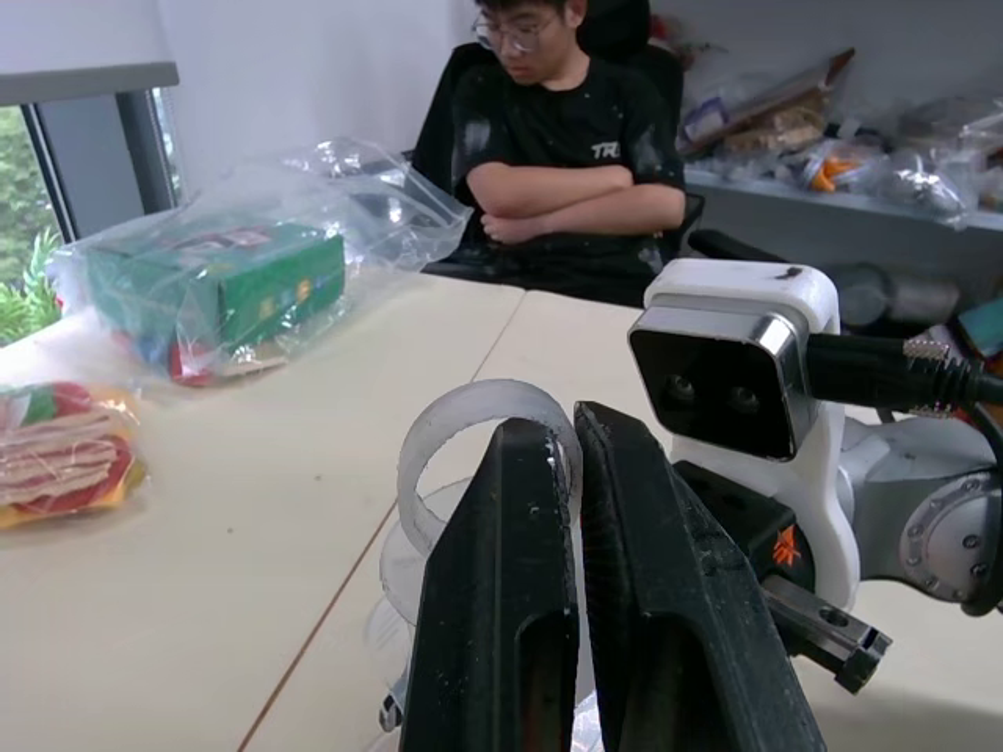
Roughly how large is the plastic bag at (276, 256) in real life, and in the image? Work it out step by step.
Physical size ≈ 32.8 cm
Edge pixels: (115, 333), (431, 184)
Apparent size = √((431 − 115)² + (333 − 184)²) = 349 px
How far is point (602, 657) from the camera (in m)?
0.068
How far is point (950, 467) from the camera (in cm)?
20.9
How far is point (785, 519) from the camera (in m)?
0.158
